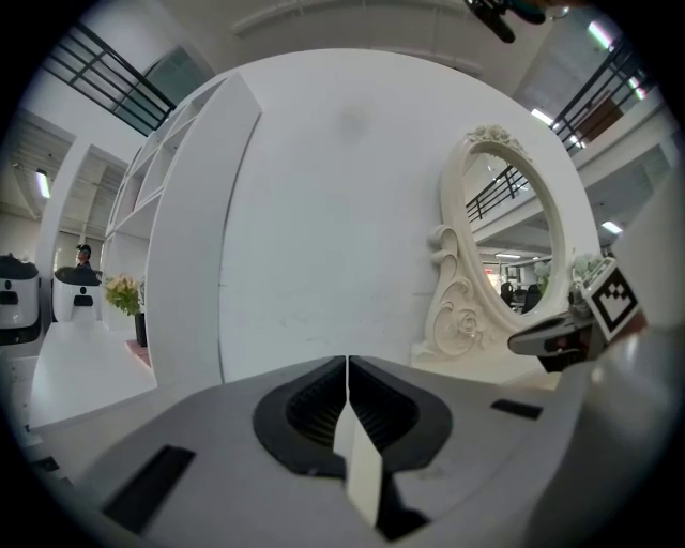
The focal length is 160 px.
**does the camera sit more than 0.9m from the point at (x=408, y=308)
Write 1 for yes and 0 for no.**
0

**Estimate depth: the point at (x=308, y=227). Round it.**
0.45m

**Quick one: depth of the point at (x=313, y=221)? Round it.**
0.45m

**Could you estimate how far the point at (x=324, y=269) is from the camera? Round it.**
0.43m

